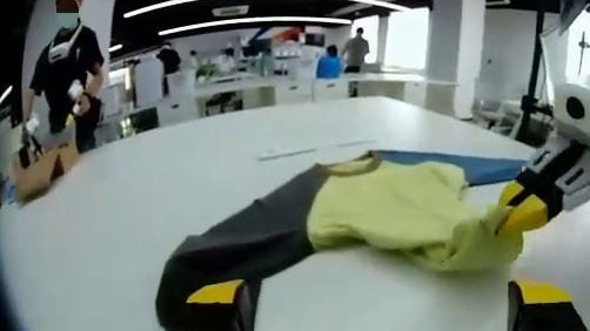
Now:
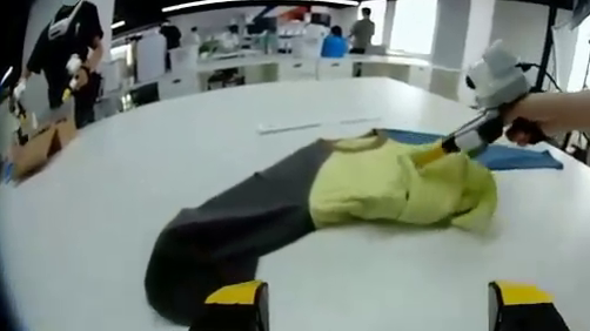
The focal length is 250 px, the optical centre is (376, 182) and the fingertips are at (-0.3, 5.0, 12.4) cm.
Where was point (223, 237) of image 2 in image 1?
[228, 262]
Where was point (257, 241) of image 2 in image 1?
[260, 264]
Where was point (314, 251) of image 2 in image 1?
[314, 273]
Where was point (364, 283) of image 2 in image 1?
[362, 302]
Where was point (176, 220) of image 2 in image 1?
[183, 247]
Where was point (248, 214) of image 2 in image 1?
[250, 240]
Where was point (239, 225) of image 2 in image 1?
[242, 251]
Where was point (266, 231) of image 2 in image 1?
[267, 255]
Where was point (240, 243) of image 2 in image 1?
[243, 267]
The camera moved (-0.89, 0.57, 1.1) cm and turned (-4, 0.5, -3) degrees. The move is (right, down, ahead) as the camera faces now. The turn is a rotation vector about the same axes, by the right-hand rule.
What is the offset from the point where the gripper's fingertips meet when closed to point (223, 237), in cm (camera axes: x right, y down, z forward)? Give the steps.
Same point in image 1: (228, 262)
Lens distortion: too large to triangulate
Depth ~ 19.6 cm
Right of the camera ~ -14.2 cm
Down from the camera ~ 5.1 cm
From the fingertips = (right, down, depth) - fingertips = (-14.2, 5.1, 19.6) - (-0.3, 5.0, 12.4) = (-13.9, 0.1, 7.2) cm
Would the fingertips close on that exact spot? no
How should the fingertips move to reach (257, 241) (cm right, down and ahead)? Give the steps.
Same point in image 1: (260, 264)
Lens distortion: too large to triangulate
Depth ~ 21.0 cm
Right of the camera ~ -11.1 cm
Down from the camera ~ 5.5 cm
From the fingertips = (right, down, depth) - fingertips = (-11.1, 5.5, 21.0) - (-0.3, 5.0, 12.4) = (-10.8, 0.5, 8.6) cm
Would the fingertips close on that exact spot? no
